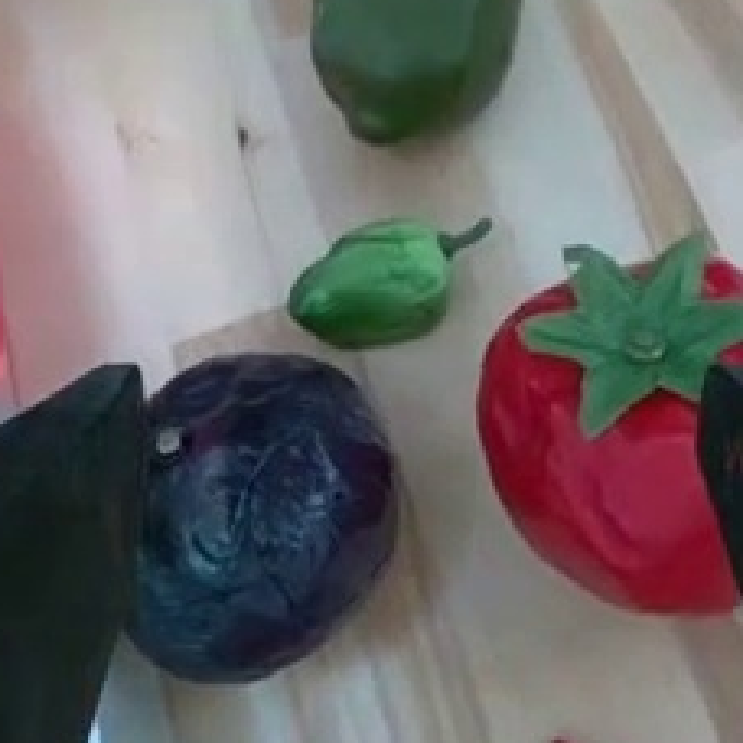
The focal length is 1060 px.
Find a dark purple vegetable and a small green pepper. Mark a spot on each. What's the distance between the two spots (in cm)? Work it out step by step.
Dark purple vegetable: pixel (268, 490), depth: about 19.3 cm
Small green pepper: pixel (369, 291), depth: about 24.3 cm
Gap in the image plane: about 4.0 cm
Depth gap = 24.3 - 19.3 = 5.0 cm
Total distance = sqrt(gap in the image plane^2 + depth gap^2) = sqrt(4.0^2 + 5.0^2) = 6.4 cm
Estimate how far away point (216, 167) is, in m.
0.284
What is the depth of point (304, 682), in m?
0.233
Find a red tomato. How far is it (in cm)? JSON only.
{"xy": [611, 343], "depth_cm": 18.8}
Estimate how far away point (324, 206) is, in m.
0.273
